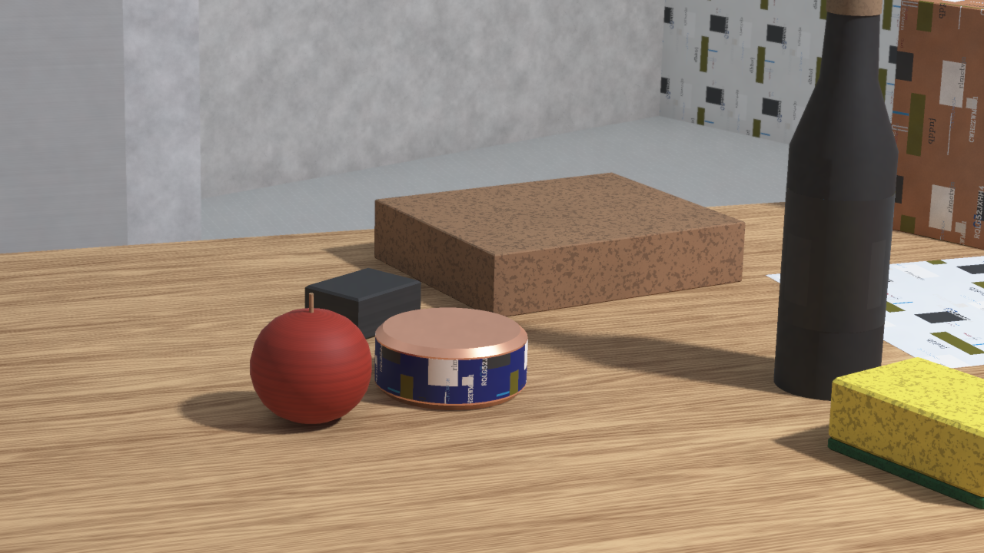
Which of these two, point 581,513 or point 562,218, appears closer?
point 581,513

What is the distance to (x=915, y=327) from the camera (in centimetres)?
133.1

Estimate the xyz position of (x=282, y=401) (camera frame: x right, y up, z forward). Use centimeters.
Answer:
(-10.9, -6.5, 111.0)

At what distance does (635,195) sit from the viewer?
4.831 ft

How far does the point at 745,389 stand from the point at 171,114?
282.8 cm

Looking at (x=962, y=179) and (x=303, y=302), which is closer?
(x=303, y=302)

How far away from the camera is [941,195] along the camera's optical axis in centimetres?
153.2

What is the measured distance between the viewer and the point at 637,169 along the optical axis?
5.148 meters

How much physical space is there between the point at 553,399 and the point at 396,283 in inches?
6.36

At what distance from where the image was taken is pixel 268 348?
111.1 centimetres

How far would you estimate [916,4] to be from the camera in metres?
1.517

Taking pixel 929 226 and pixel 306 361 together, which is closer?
pixel 306 361

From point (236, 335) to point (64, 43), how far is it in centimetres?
248.1

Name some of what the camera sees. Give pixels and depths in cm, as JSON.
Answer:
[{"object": "block", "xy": [367, 297], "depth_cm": 127.0}, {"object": "bottle", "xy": [838, 213], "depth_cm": 116.3}]

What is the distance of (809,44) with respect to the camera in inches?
211.28

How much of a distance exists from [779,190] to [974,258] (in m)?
3.499

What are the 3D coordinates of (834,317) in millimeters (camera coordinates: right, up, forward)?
(189, -23, 1179)

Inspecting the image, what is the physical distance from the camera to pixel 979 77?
149.4 centimetres
